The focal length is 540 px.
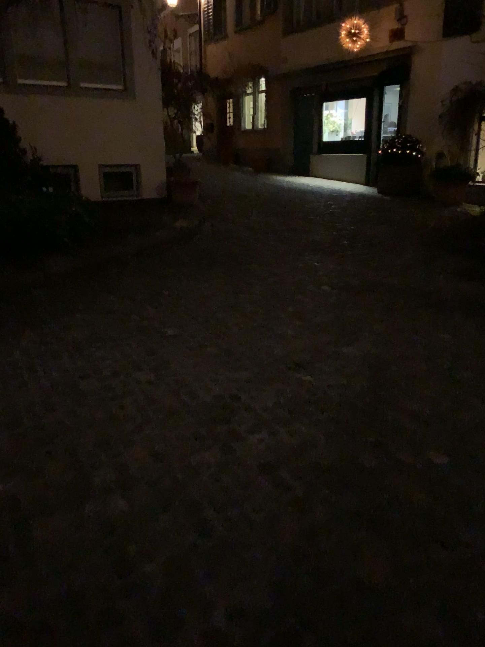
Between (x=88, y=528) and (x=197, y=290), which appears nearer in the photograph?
(x=88, y=528)

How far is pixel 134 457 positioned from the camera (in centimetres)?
235

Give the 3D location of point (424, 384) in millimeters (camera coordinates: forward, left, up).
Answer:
(3076, -1049, -388)

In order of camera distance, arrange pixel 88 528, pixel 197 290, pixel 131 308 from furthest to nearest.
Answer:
pixel 197 290 > pixel 131 308 > pixel 88 528

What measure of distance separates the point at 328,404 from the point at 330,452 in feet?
1.47

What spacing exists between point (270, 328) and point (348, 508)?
1.95 meters

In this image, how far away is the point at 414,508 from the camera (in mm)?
2059

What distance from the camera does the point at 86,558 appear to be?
5.84 ft

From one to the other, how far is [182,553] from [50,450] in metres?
0.89

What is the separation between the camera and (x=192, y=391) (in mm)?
2947

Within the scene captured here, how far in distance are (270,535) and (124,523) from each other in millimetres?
535

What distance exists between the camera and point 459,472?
89.9 inches

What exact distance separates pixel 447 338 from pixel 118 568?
279 cm

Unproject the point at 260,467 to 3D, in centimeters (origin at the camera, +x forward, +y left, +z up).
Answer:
(230, -8, -65)

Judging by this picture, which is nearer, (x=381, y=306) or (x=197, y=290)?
(x=381, y=306)

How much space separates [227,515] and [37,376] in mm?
1612

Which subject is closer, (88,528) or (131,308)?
(88,528)

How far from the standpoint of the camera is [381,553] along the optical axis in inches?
72.2

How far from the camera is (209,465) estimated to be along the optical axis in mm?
2309

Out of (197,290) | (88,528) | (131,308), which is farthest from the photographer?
(197,290)

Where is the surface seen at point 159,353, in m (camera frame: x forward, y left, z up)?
(3.42, 0.52, -0.24)

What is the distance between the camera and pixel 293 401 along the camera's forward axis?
2850 millimetres

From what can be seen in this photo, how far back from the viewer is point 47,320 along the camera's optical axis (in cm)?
400
